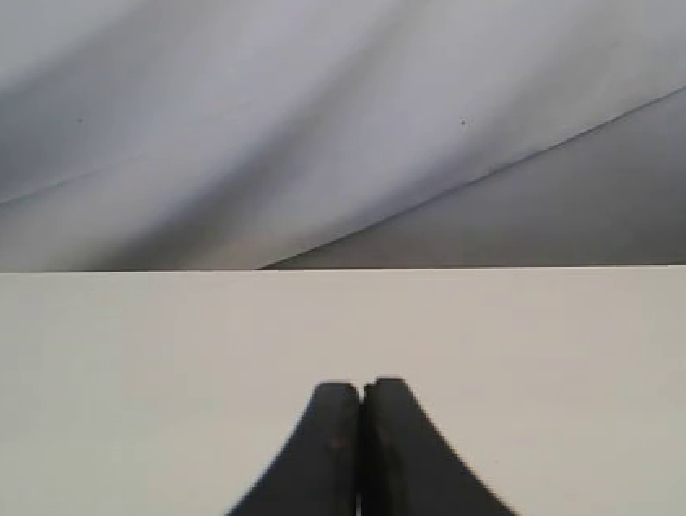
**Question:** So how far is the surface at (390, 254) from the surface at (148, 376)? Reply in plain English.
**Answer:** My estimate is 486 mm.

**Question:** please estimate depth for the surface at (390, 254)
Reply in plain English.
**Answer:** Estimated at 989 mm.

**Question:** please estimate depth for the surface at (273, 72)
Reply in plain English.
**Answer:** Depth: 893 mm.

